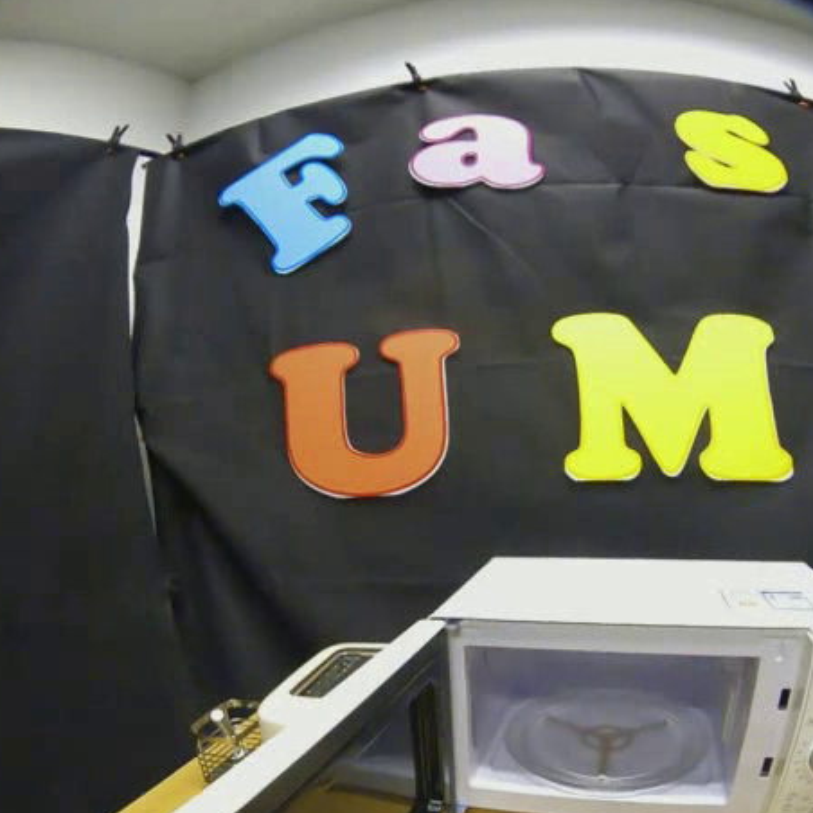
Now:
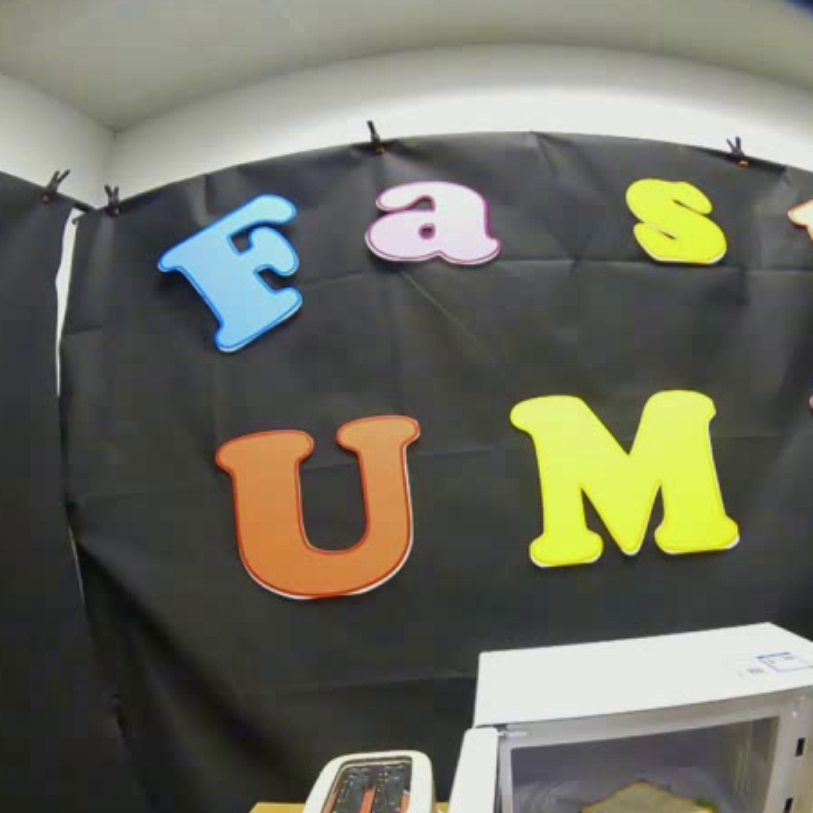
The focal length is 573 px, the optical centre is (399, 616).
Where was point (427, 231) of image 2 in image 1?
[469, 159]
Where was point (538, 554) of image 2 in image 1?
[573, 468]
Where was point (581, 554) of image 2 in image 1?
[618, 471]
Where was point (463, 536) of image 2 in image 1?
[500, 446]
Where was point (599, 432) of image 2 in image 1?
[644, 350]
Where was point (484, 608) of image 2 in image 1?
[518, 520]
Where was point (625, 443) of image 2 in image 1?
[671, 362]
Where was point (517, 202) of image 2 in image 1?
[561, 131]
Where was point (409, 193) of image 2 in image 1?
[451, 125]
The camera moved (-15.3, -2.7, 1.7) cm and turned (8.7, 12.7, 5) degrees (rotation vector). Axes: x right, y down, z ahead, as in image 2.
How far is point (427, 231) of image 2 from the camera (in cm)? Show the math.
In image 1: (469, 159)
Lens distortion: too large to triangulate
Estimated depth ~ 78.0 cm
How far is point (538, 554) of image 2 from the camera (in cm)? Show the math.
In image 1: (573, 468)
Lens distortion: too large to triangulate
Estimated depth ~ 84.1 cm
